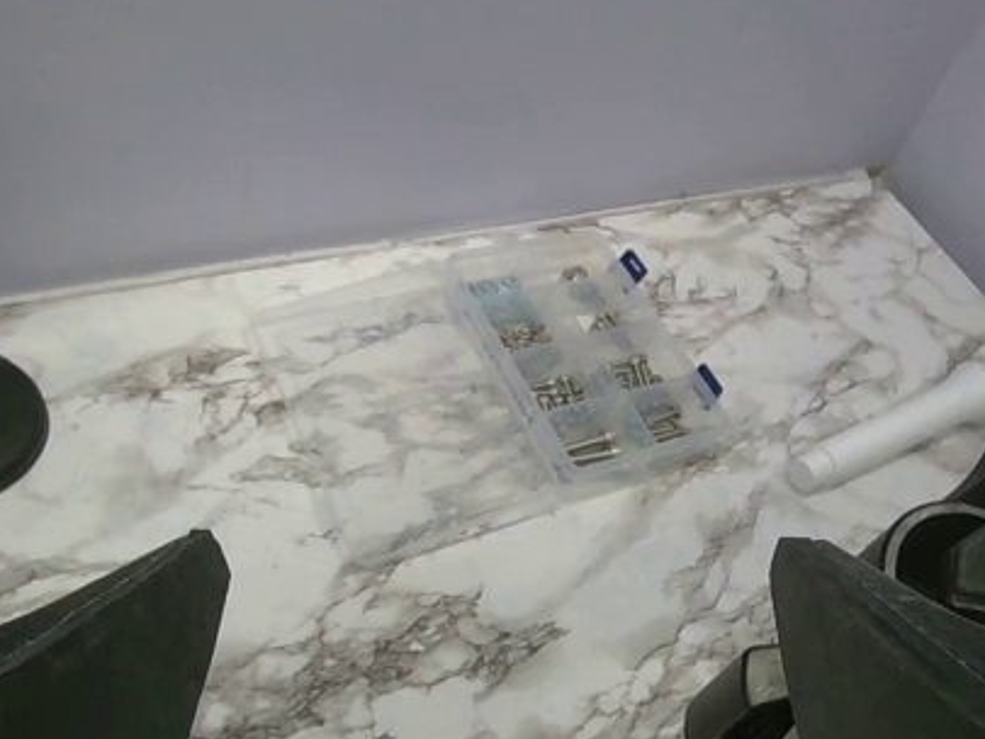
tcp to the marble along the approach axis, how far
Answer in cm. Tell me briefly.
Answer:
17.6 cm or so.
